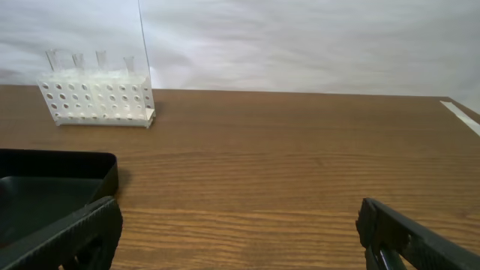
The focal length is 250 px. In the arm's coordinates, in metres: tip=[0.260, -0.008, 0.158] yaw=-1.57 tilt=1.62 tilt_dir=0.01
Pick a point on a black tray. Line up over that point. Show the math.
Black tray: at (54, 181)
Where the gripper would land: below the picture
Gap right in the picture ≈ -0.266 m
Gap up in the picture ≈ 0.167 m
Picture right, in the arm's axes = (cos(yaw), sin(yaw)) = (cos(-1.57), sin(-1.57)) = (0.001, -1.000)
Picture up, in the arm's axes = (-sin(yaw), cos(yaw)) = (1.000, 0.001)
Move = gap right · picture right + gap up · picture up = -0.266 · (0.001, -1.000) + 0.167 · (1.000, 0.001) = (0.167, 0.266) m
Goal = tip + move = (0.260, -0.008) + (0.167, 0.266) = (0.427, 0.258) m
Length of the move = √(0.167² + 0.266²) = 0.314 m
Lined up already (within 0.02 m)? 0.314 ≥ 0.02, so no
